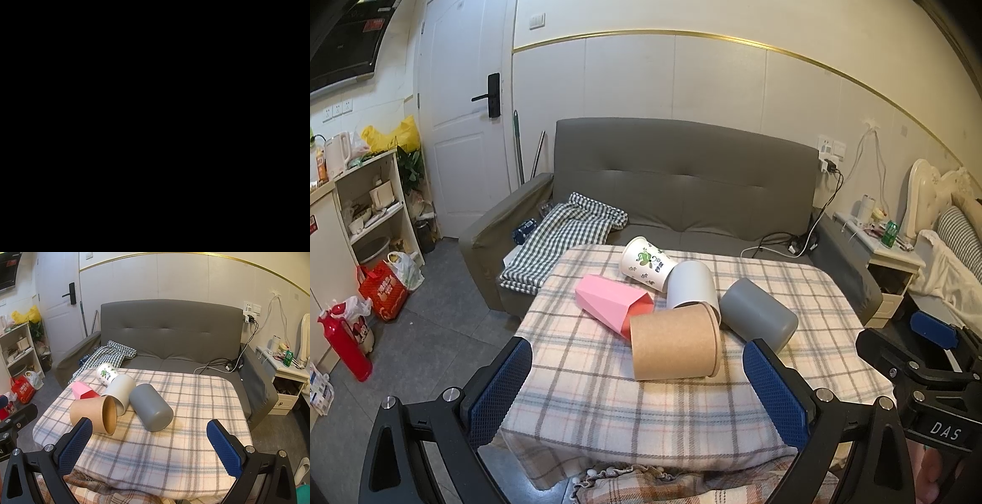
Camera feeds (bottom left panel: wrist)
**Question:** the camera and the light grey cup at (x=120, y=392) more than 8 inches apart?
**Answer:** Yes

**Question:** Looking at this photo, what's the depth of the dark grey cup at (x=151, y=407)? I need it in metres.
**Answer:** Maybe 0.281 metres.

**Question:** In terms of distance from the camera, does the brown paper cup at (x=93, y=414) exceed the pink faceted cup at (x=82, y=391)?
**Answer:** No

